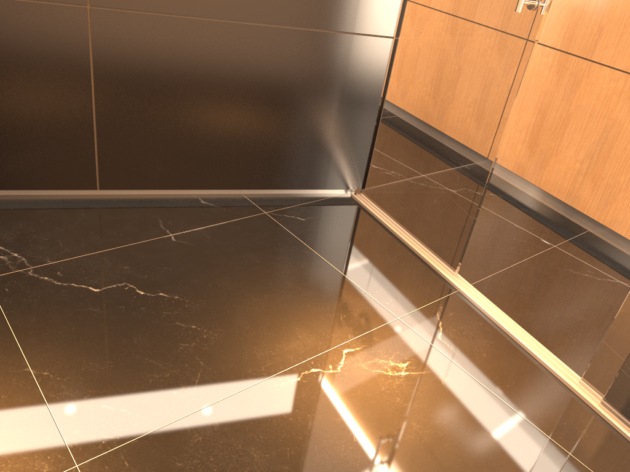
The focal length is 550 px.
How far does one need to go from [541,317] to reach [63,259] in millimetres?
2134

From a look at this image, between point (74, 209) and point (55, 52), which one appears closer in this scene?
point (55, 52)

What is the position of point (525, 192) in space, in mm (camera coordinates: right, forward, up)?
(1449, 3763, 299)

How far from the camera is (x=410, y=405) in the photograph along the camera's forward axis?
6.26 ft

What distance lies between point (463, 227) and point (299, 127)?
102 centimetres

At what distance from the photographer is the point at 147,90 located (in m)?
2.59

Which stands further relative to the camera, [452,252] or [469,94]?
[452,252]

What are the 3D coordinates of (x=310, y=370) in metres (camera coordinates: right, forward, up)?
(-0.02, 1.98, -0.49)

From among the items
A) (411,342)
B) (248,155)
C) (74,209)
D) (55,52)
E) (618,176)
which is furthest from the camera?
(618,176)

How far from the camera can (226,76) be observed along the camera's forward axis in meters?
2.67

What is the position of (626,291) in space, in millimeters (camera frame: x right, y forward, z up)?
(1608, 2821, -285)

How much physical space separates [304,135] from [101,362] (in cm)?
162

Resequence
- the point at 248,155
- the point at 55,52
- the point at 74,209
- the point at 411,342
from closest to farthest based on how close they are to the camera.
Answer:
1. the point at 411,342
2. the point at 55,52
3. the point at 74,209
4. the point at 248,155

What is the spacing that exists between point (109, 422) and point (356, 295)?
1150mm

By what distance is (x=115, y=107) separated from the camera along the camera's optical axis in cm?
258

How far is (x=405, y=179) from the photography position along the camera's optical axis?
2881mm

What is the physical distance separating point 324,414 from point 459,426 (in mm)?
466

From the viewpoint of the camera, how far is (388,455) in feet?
5.62

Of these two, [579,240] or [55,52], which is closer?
[55,52]

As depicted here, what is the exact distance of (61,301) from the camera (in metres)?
2.10

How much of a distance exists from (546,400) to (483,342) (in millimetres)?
335

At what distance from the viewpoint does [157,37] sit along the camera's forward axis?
2480 millimetres

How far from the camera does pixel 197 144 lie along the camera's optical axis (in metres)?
2.81
